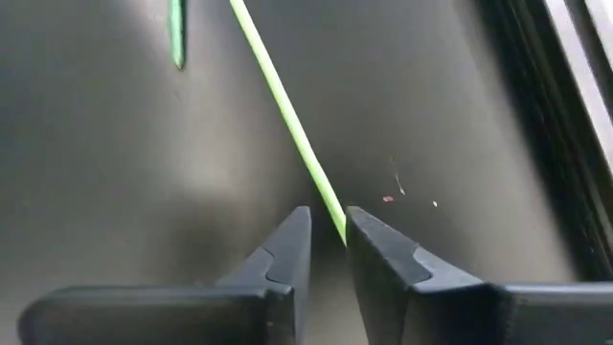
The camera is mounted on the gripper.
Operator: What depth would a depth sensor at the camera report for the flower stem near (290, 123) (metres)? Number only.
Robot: 0.118
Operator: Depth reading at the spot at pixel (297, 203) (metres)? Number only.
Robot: 0.117
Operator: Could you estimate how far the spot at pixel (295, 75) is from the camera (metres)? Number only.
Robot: 0.119
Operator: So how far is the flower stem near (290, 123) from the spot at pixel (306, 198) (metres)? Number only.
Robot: 0.029
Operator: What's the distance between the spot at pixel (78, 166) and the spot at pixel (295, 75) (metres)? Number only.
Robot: 0.092
